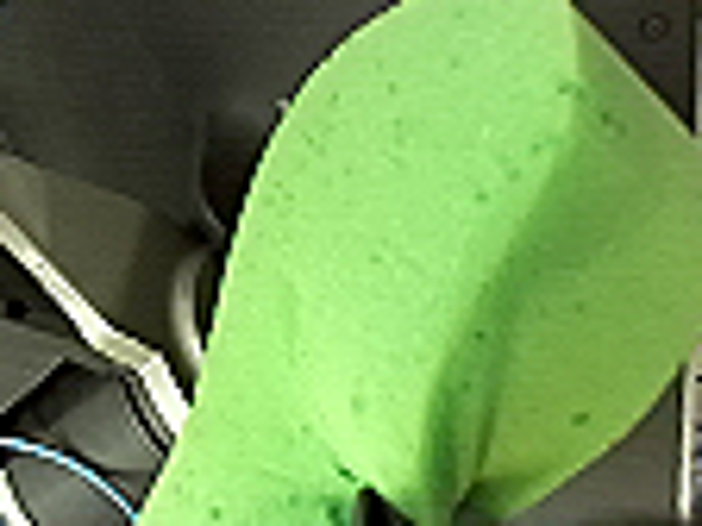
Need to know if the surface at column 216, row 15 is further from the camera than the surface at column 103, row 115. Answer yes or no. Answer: no
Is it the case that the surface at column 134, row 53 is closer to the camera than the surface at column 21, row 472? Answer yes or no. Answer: no
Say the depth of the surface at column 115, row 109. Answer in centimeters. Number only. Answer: 33.4
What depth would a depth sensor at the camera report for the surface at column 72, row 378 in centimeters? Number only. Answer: 24.7
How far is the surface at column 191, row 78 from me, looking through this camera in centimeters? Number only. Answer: 29.1
